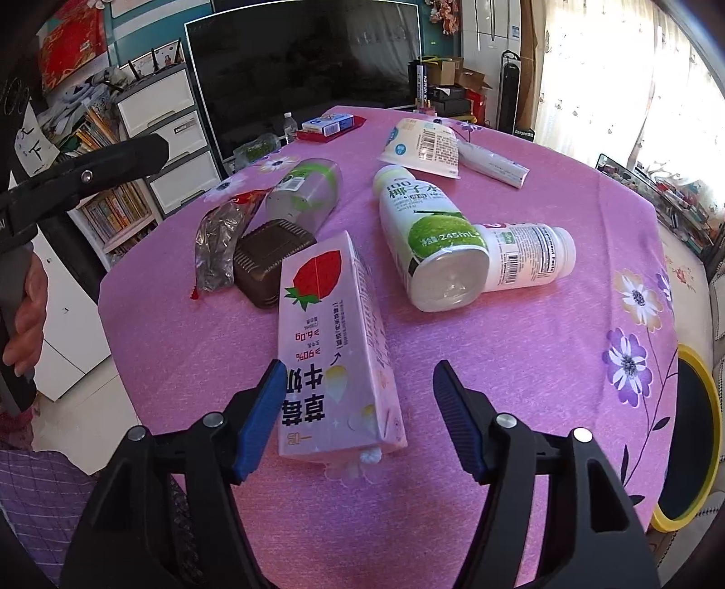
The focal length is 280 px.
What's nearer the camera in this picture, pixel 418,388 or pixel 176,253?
Pixel 418,388
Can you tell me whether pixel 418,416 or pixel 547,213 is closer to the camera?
Pixel 418,416
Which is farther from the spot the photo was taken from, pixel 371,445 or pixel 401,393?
Pixel 401,393
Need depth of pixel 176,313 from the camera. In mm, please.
201 millimetres
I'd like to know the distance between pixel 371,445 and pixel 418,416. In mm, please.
51 millimetres
